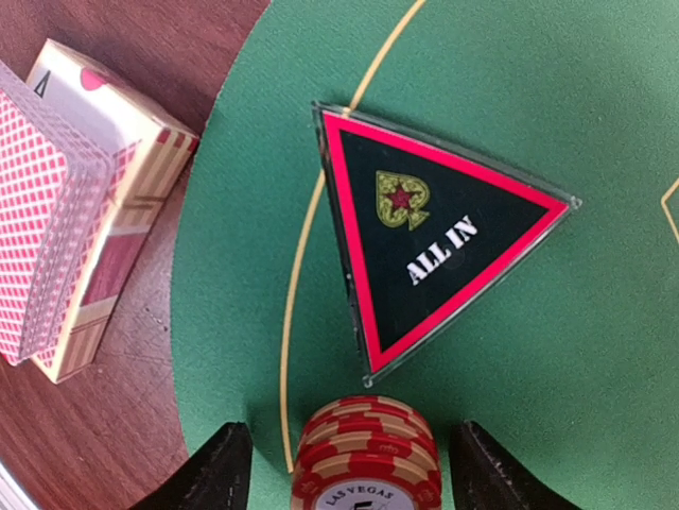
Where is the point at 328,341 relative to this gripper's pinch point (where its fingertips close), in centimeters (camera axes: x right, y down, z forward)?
(-0.6, -3.1, 0.1)

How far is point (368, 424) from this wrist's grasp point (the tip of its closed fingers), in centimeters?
1.6

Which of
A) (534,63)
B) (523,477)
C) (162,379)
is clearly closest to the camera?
(523,477)

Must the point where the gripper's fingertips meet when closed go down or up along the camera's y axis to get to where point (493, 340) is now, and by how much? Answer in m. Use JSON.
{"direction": "up", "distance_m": 0.031}

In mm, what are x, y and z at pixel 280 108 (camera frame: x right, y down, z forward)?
(-17, -38, 88)

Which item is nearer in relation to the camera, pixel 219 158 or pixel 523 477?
pixel 523 477

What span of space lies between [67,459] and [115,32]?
18.2 centimetres

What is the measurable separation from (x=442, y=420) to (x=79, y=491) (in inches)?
6.91

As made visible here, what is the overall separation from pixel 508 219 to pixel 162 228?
0.093m

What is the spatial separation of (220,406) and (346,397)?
40mm

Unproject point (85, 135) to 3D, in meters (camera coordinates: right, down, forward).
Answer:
(-0.064, -0.029, 0.070)

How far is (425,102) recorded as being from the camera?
85mm

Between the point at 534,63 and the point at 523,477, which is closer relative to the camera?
the point at 523,477

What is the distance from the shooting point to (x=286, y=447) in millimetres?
98

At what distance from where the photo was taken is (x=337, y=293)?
0.300ft

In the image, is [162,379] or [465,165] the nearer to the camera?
[465,165]

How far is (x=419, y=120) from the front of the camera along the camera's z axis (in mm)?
86

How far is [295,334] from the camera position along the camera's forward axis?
0.094 m

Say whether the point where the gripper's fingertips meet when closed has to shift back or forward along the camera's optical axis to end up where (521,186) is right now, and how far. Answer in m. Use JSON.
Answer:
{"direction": "back", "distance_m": 0.018}

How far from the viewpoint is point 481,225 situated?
7.6cm

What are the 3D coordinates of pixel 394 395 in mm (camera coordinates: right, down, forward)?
(14, 39, 93)

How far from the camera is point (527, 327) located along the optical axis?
8.8 cm

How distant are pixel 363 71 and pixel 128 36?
82mm

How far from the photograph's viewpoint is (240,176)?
0.298 feet

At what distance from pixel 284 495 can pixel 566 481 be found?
0.099 meters

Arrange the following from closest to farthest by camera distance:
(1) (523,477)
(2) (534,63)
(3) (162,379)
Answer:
(1) (523,477)
(2) (534,63)
(3) (162,379)

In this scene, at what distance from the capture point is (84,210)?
6.9 cm
